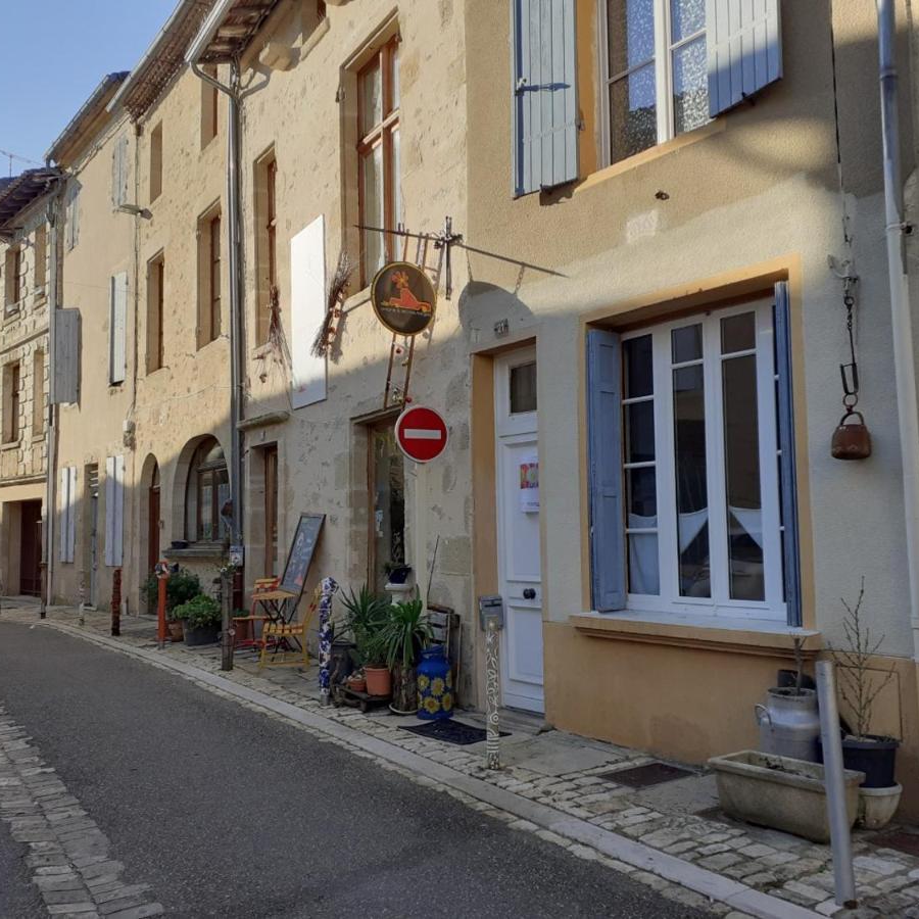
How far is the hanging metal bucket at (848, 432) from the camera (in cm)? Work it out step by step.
Opposite edges: (851, 409), (851, 461)
Actual span: about 24.8 cm
Apparent span = 461 - 409 = 52 px
Focal length: about 990 px
Depth = focal length * actual span / apparent span = 990 * 24.8 / 52 = 472.2 cm
